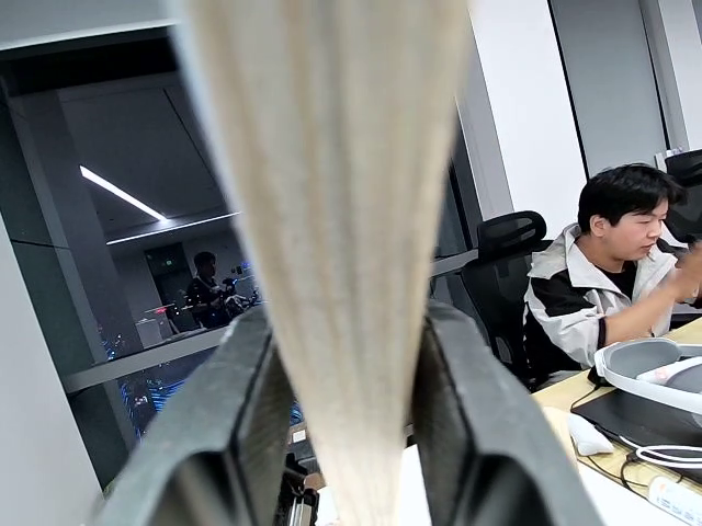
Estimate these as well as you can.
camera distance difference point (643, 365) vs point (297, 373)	576 millimeters
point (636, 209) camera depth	900 millimeters
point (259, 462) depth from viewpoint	61 millimeters
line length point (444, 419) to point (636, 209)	1152 millimeters
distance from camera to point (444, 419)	61 millimeters
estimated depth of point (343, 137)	46 millimeters
